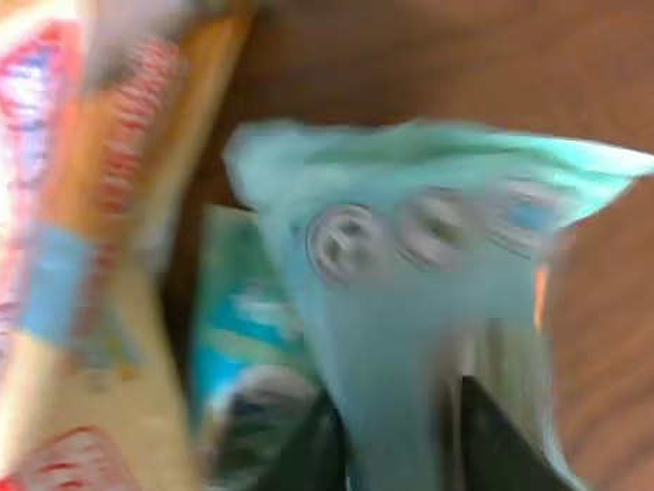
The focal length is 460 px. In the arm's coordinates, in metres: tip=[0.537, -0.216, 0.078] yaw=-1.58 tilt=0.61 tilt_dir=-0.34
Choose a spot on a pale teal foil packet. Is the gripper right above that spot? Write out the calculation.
Pale teal foil packet: pixel (409, 243)
Spot straight below the gripper: (343, 377)
Offset right in the picture ≈ 0.014 m
Offset up in the picture ≈ 0.043 m
Picture right, in the arm's axes = (cos(yaw), sin(yaw)) = (cos(-1.58), sin(-1.58)) = (-0.009, -1.000)
Picture up, in the arm's axes = (-sin(yaw), cos(yaw)) = (1.000, -0.009)
Move = offset right × picture right + offset up × picture up = 0.014 × (-0.009, -1.000) + 0.043 × (1.000, -0.009) = (0.043, -0.014) m
Target = tip + move = (0.537, -0.216) + (0.043, -0.014) = (0.580, -0.230) m
Length of the move = √(0.043² + (-0.014)²) = 0.045 m
Lined up (within 0.02 m)? 0.045 ≥ 0.02, so no
